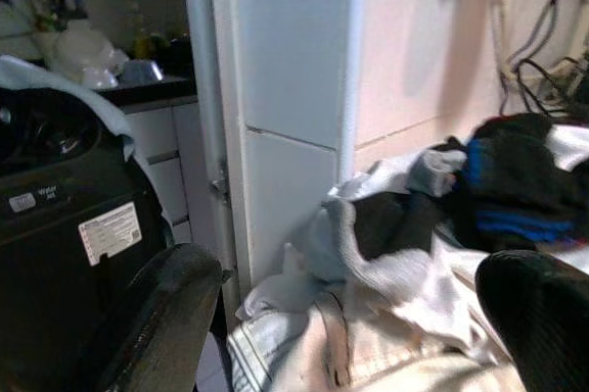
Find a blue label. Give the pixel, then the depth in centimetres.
I can't find the blue label in this picture.
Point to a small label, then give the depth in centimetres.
(21,202), 36.8 cm
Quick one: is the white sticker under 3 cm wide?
no
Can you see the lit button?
no
